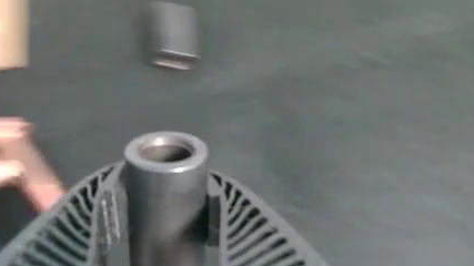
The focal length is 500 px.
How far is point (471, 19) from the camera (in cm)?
29.4
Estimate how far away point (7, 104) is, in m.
0.29
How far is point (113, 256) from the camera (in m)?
0.25
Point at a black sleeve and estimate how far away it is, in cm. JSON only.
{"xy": [163, 222], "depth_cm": 11.9}
